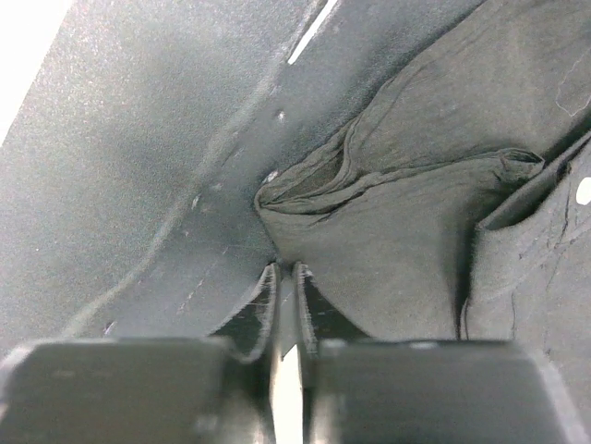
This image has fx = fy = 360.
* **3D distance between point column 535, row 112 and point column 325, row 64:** 9 cm
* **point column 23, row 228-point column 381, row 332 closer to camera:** point column 23, row 228
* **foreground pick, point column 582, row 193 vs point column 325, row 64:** point column 325, row 64
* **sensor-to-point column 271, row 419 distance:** 7 cm
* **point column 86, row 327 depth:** 13 cm
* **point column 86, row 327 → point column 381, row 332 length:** 13 cm
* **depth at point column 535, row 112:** 14 cm
